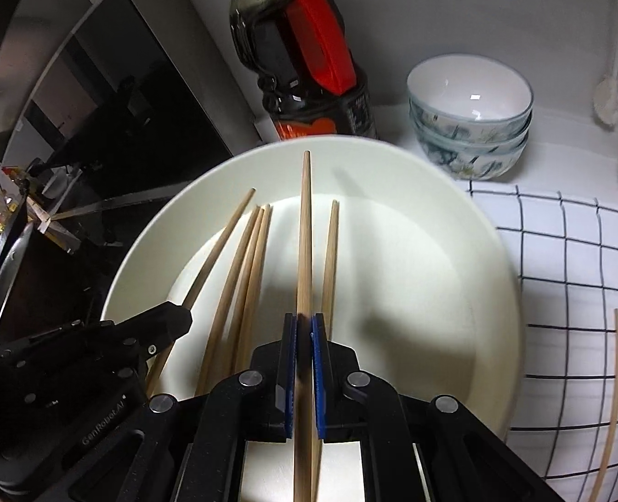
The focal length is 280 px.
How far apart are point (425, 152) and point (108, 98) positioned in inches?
14.55

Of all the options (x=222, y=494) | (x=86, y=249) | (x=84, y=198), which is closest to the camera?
(x=222, y=494)

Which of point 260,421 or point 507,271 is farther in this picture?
point 507,271

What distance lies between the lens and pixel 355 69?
204 millimetres

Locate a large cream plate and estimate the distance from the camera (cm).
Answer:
(462, 267), 16.8 cm

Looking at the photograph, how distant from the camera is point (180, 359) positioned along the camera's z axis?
20.6 cm

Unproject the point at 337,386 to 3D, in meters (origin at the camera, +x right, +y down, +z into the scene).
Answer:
(0.009, 0.040, 0.077)

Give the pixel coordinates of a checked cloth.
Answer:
[576,295]

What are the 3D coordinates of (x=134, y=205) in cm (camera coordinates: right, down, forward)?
(-30.9, -8.2, 42.9)

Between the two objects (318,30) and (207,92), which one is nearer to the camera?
(318,30)

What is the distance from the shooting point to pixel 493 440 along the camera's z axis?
4.7 centimetres

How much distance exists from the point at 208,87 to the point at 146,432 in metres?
0.322

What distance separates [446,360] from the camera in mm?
151

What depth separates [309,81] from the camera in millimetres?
205

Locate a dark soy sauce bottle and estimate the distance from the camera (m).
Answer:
(301, 65), 0.196 m

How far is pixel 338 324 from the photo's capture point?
0.185m

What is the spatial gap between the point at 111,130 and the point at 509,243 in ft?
1.574

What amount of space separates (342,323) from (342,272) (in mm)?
38

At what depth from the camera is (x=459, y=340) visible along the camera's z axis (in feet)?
0.506

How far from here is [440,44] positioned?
208 millimetres
